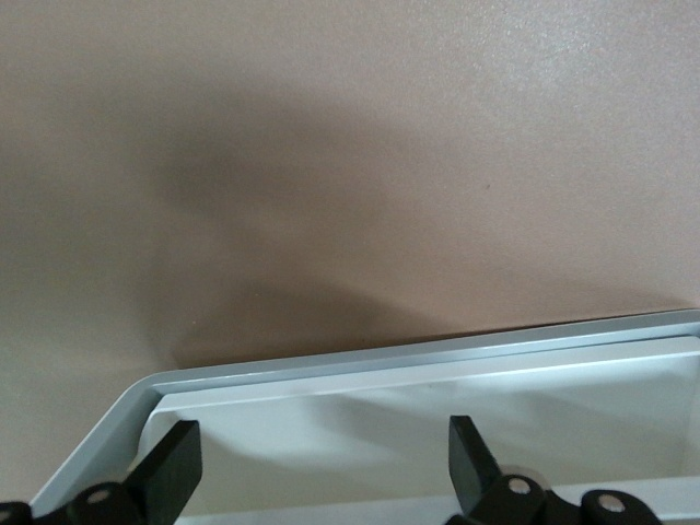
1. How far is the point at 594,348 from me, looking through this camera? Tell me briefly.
Close to 0.182 m.
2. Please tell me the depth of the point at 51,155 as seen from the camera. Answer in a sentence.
It's roughly 0.181 m from the lens.
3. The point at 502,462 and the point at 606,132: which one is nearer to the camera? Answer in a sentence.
The point at 606,132 sits closer.
